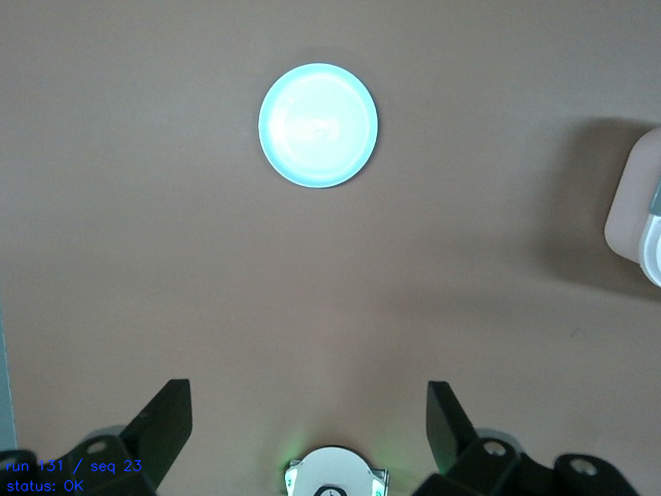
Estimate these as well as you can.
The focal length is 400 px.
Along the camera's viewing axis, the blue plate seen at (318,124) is 62.3 centimetres out.
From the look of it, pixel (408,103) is 61.2 centimetres from the camera.
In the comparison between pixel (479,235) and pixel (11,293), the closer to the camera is pixel (479,235).
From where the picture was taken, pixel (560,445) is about 70.6 centimetres away.
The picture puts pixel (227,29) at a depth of 61.4 centimetres.
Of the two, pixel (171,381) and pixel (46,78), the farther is pixel (46,78).
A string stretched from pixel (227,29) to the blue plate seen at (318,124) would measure 20.2 centimetres.
